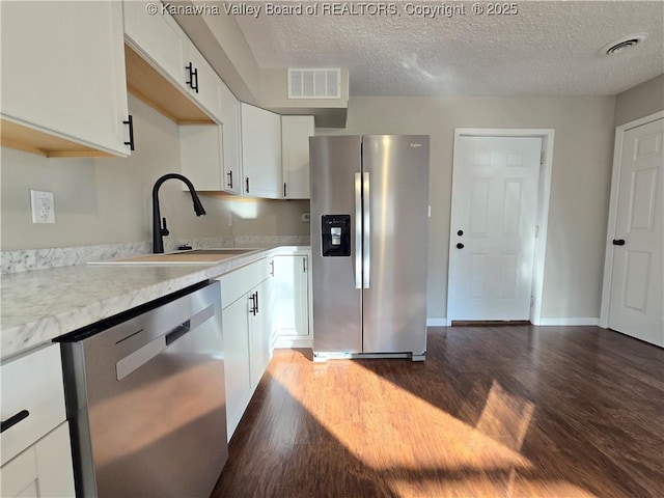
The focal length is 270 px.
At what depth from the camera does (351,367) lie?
215 centimetres

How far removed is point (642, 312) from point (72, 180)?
4399mm

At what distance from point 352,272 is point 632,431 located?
5.87ft

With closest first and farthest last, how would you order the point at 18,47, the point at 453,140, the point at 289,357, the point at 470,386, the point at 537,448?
1. the point at 18,47
2. the point at 537,448
3. the point at 470,386
4. the point at 289,357
5. the point at 453,140

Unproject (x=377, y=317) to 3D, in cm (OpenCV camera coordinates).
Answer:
(37, 56, 220)

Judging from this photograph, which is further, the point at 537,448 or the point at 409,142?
the point at 409,142

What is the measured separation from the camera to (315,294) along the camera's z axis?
86.4 inches

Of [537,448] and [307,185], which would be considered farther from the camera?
[307,185]

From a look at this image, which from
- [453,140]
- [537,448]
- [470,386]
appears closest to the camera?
[537,448]

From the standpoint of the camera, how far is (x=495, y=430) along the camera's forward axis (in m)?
1.46

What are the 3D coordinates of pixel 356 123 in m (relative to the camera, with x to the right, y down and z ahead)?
(0.26, -1.32, 2.87)

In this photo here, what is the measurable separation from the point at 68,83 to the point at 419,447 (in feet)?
6.63

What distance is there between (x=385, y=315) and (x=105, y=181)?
6.46ft

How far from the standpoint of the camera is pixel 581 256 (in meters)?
2.99

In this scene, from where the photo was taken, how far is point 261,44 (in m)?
1.99

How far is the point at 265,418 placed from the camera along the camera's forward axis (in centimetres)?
156

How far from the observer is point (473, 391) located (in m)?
1.80

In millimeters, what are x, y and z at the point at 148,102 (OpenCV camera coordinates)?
(-1082, -867, 1602)

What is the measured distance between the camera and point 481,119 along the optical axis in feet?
9.43

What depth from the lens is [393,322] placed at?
2205mm

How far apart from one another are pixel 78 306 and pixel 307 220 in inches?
95.9

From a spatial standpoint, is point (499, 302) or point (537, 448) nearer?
point (537, 448)

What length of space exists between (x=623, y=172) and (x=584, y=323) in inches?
64.4
